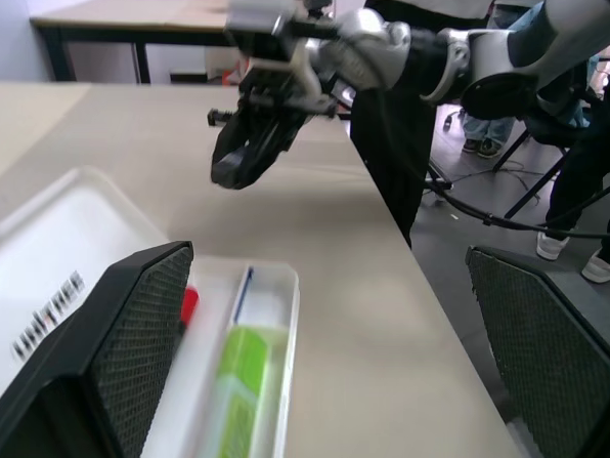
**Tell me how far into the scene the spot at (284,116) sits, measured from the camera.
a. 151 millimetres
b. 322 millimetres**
b. 322 millimetres

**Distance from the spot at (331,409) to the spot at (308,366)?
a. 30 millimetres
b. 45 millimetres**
a. 30 millimetres

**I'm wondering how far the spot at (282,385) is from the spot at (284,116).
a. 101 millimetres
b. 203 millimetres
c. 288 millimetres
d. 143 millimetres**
b. 203 millimetres

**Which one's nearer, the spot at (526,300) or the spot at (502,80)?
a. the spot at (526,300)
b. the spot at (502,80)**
a. the spot at (526,300)

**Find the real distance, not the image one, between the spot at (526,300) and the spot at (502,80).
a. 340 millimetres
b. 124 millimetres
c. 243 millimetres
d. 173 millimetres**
a. 340 millimetres

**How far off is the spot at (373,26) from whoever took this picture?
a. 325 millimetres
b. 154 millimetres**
a. 325 millimetres

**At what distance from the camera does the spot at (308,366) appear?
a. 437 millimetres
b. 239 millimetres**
b. 239 millimetres

